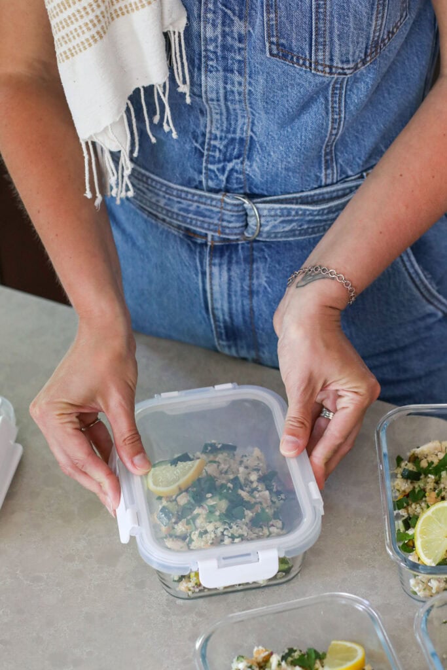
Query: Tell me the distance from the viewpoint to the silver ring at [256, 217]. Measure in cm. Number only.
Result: 113.2
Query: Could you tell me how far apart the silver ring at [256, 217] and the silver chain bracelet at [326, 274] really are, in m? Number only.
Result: 0.113
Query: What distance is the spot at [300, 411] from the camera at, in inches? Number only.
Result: 39.2
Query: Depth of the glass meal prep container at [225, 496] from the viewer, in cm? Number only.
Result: 97.8
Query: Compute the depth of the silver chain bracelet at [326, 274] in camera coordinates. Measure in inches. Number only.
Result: 41.7
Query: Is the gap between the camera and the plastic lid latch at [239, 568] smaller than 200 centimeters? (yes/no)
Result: yes
